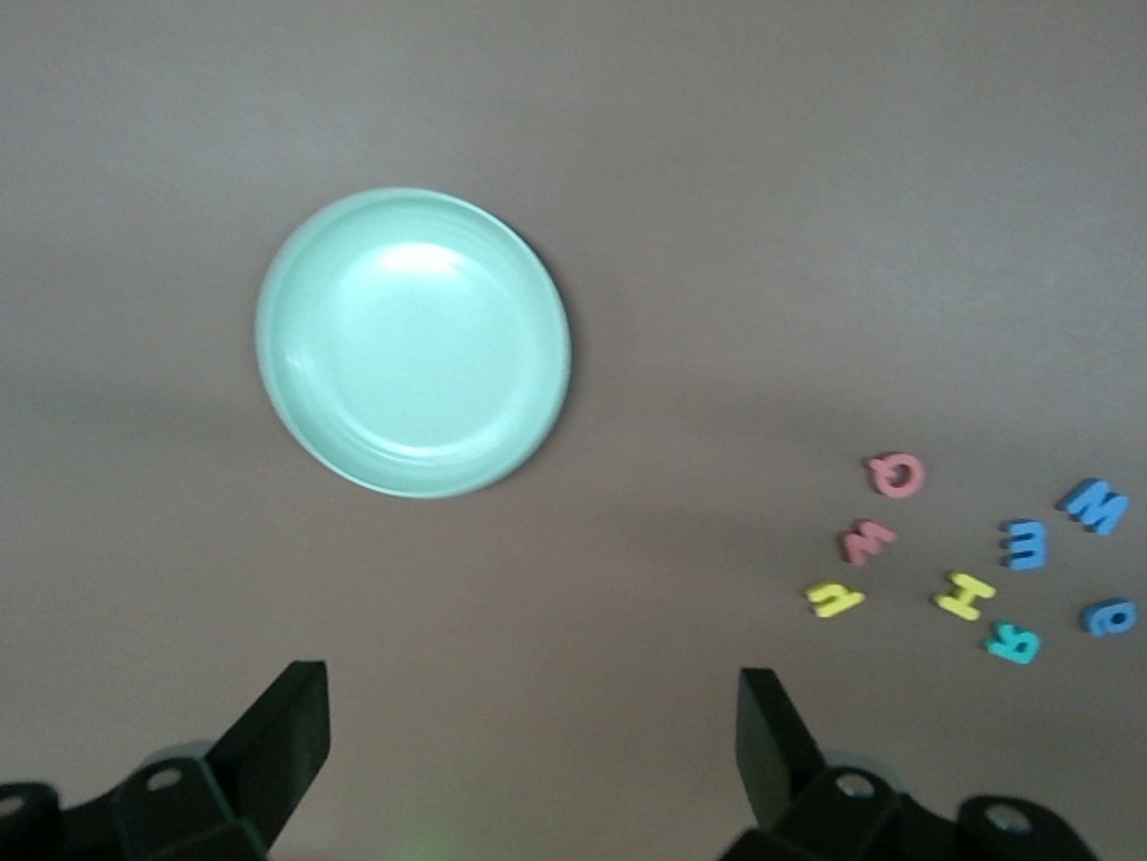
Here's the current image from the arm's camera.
width (the green plate) = 20 centimetres
the green plate depth value = 47 centimetres
